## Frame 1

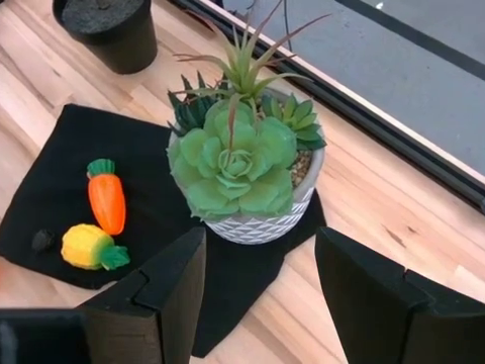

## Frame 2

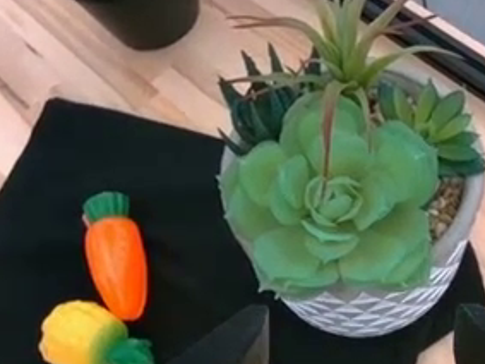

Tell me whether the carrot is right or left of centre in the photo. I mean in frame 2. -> left
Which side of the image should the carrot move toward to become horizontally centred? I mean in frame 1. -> right
